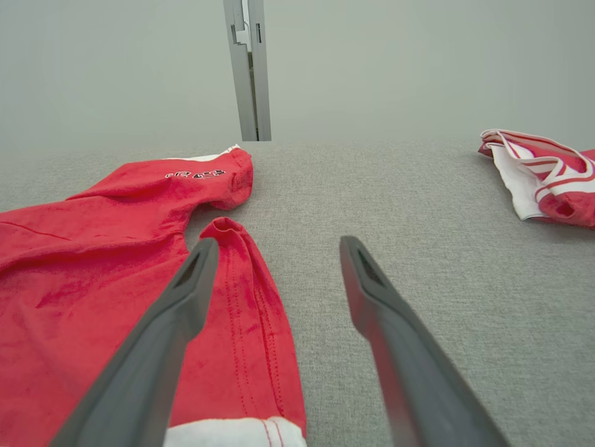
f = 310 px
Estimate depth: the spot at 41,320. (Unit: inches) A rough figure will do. The spot at 41,320 sits about 7 inches away.
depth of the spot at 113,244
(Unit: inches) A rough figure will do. Roughly 8 inches from the viewpoint.
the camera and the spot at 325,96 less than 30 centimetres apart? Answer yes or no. no
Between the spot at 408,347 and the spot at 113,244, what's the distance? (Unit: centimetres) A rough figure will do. Roughly 21 centimetres.
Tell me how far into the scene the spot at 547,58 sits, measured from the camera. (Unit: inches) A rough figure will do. The camera is 25 inches from the spot at 547,58.
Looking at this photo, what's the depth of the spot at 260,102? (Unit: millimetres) Its depth is about 723 millimetres.
